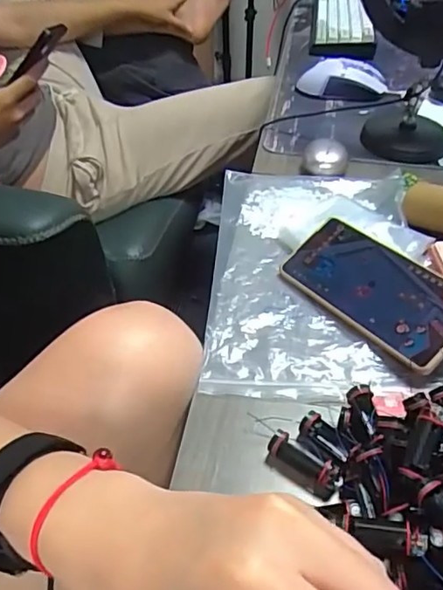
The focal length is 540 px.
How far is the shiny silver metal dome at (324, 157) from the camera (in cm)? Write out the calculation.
Endpoints: (302, 157), (348, 157)
True size ≈ 5.3 cm
Size in the image = 348 - 302 = 46 px
Depth = focal length * true size / size in the image = 540 * 5.3 / 46 = 62.2 cm
